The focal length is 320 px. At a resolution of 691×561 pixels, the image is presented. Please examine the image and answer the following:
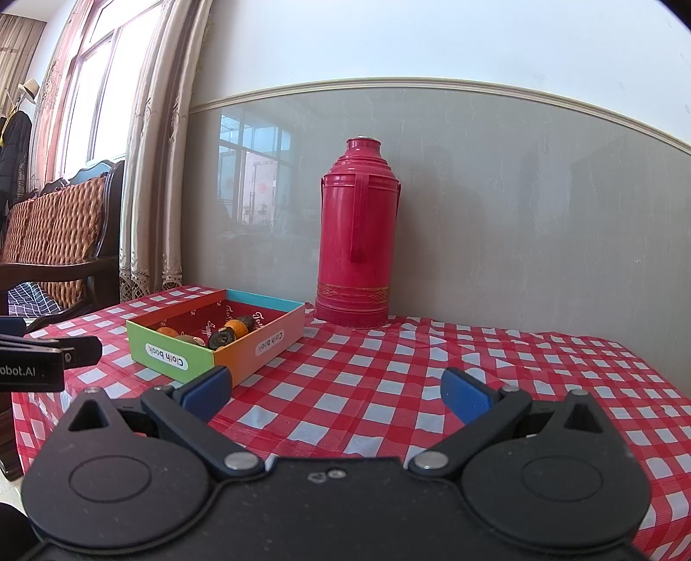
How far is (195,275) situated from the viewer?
899 mm

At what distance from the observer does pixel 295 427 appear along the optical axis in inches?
11.58

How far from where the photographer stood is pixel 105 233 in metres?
0.815

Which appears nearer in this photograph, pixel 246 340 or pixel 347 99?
pixel 246 340

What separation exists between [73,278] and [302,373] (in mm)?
765

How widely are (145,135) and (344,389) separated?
0.839 meters

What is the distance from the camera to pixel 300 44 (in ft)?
2.259

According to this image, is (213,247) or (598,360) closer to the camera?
(598,360)

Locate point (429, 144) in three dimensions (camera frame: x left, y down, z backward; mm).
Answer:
(-205, -329, -638)

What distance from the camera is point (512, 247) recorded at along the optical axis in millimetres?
618

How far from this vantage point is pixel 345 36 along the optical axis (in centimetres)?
64.9

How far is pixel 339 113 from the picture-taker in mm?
689

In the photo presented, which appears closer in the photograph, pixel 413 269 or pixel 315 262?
pixel 413 269

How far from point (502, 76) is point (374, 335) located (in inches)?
26.11

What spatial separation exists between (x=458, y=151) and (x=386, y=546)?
2.387 feet

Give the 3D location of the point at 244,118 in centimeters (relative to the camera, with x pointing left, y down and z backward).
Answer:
(25.6, -48.4, -77.0)

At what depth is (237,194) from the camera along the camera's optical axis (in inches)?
31.90
